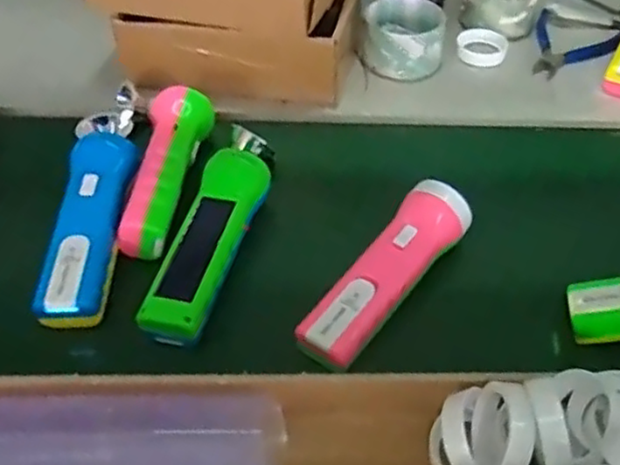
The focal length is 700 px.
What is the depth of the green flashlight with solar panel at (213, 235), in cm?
53.3
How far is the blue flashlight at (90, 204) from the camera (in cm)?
54.1
